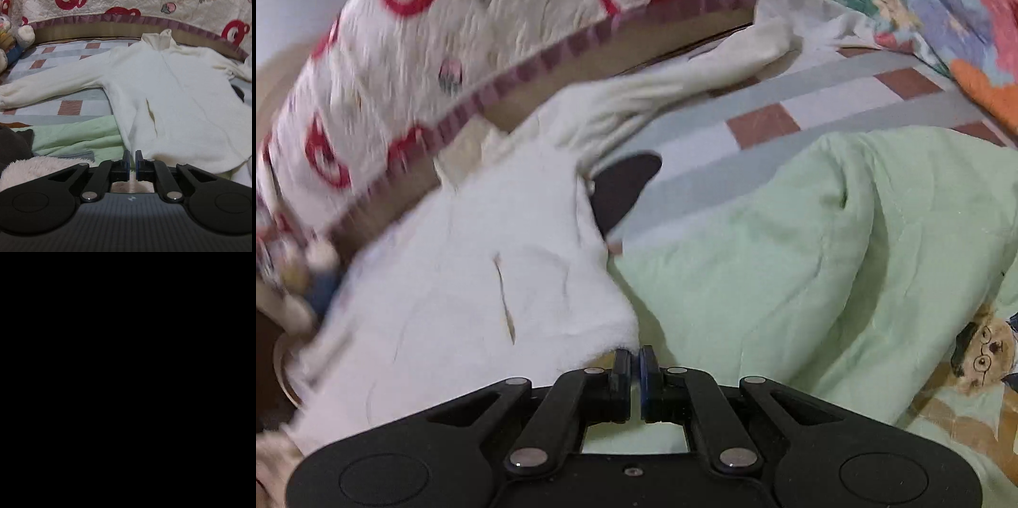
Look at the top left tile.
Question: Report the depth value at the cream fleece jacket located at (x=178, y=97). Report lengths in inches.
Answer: 16.4 inches

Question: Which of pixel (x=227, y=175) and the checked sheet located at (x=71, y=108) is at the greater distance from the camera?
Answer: the checked sheet located at (x=71, y=108)

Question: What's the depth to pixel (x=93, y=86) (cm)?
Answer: 43.4 centimetres

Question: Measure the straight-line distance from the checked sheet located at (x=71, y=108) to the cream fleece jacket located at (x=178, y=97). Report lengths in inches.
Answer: 12.6 inches

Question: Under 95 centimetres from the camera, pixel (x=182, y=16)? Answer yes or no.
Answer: yes

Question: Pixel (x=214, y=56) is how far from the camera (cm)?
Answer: 56.1 centimetres

